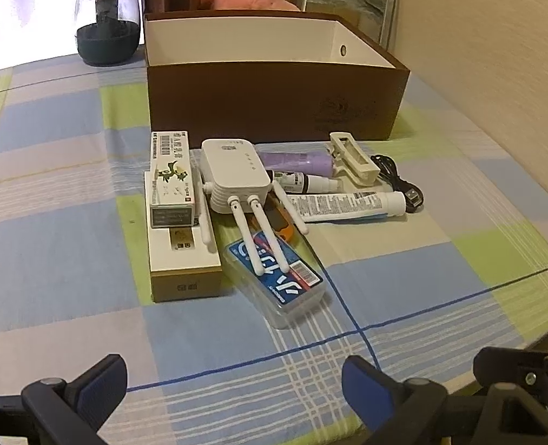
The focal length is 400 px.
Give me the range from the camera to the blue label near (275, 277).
333 millimetres
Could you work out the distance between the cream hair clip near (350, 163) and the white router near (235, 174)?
160 millimetres
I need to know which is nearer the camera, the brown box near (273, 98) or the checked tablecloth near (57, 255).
The checked tablecloth
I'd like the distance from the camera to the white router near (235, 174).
393 millimetres
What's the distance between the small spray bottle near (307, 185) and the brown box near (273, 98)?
121 millimetres
